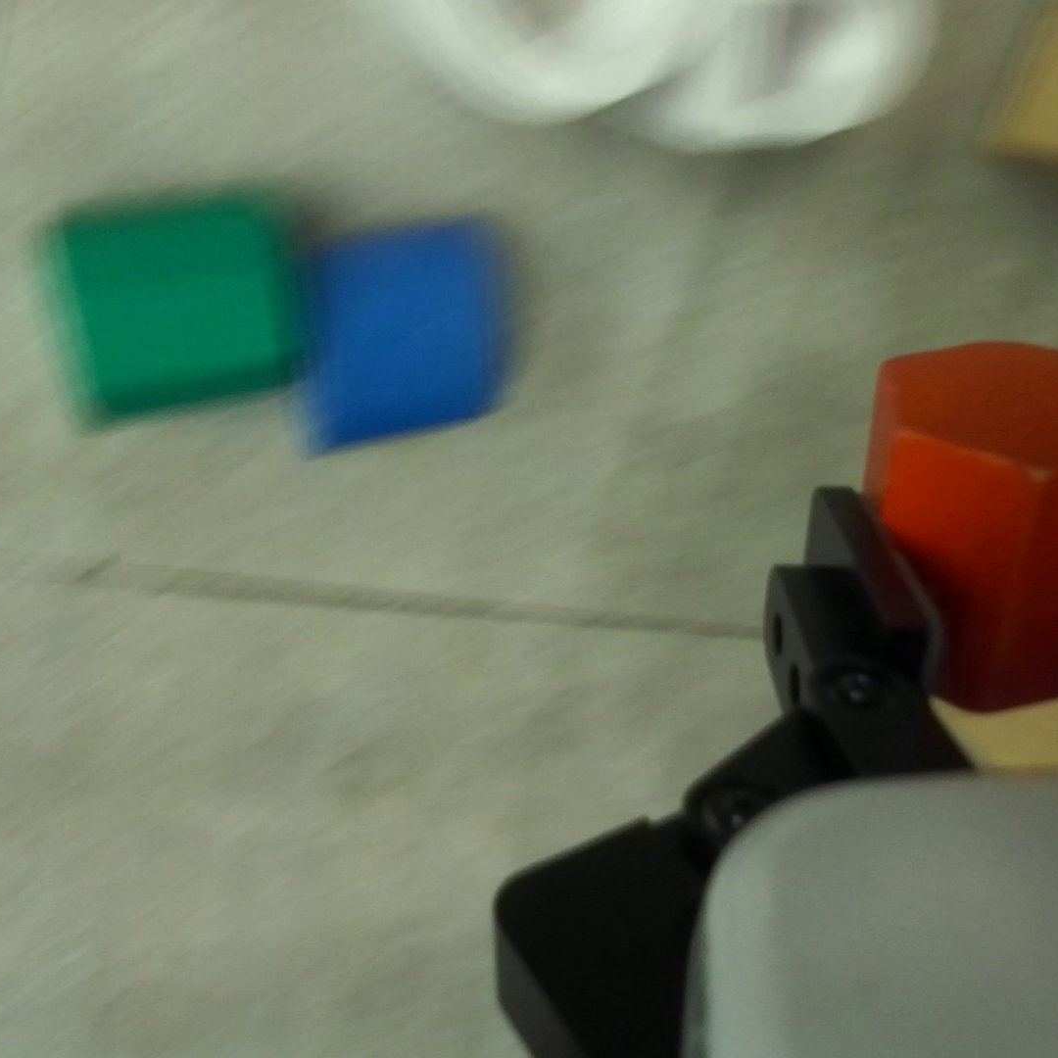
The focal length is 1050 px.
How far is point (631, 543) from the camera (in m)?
0.30
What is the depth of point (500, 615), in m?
0.30
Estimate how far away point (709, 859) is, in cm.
9.2
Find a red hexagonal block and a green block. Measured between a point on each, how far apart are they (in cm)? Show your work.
Red hexagonal block: at (1024, 518), depth ≈ 13.1 cm
Green block: at (179, 306), depth ≈ 18.9 cm
Difference across the image ≈ 13.2 cm
Depth difference = 18.9 - 13.1 = 5.8 cm
Total distance = √(difference across the image² + depth difference²) = √(13.2² + 5.8²) = 14.4 cm
